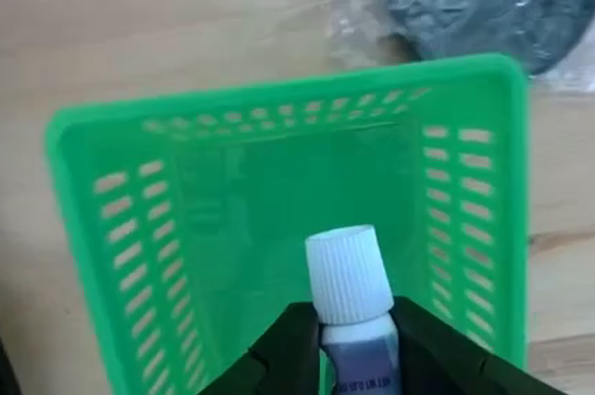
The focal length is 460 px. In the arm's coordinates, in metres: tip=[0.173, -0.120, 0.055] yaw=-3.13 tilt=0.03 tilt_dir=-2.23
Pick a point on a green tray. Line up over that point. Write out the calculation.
Green tray: pixel (204, 177)
Where the gripper would land: (354, 312)
Offset right in the image ≈ -0.050 m
Offset up in the image ≈ 0.019 m
Image right, in the arm's axes = (cos(yaw), sin(yaw)) = (cos(-3.13), sin(-3.13)) = (-1.000, -0.012)
Image up, in the arm's axes = (-sin(yaw), cos(yaw)) = (0.012, -1.000)
Move = offset right · image right + offset up · image up = -0.050 · (-1.000, -0.012) + 0.019 · (0.012, -1.000) = (0.050, -0.018) m
Target = tip + move = (0.173, -0.120) + (0.050, -0.018) = (0.223, -0.138) m
Distance to move = √(0.050² + (-0.018)²) = 0.053 m
Lined up before the move (within 0.02 m)? 0.053 ≥ 0.02, so no
